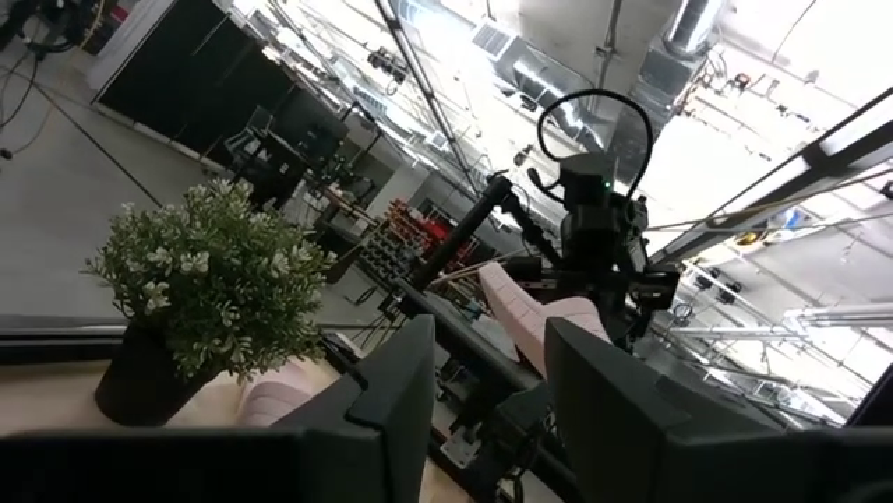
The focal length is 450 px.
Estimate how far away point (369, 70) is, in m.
4.548
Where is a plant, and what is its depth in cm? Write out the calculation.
Pixel: (209, 267)
Opposite edges: (126, 205), (304, 355)
Apparent size = √((304 - 126)² + (355 - 205)²) = 233 px
Physical size ≈ 19.1 cm
Depth = focal length × physical size / apparent size = 450 × 19.1 / 233 = 36.9 cm
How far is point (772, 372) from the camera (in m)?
4.138
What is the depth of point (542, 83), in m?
3.400
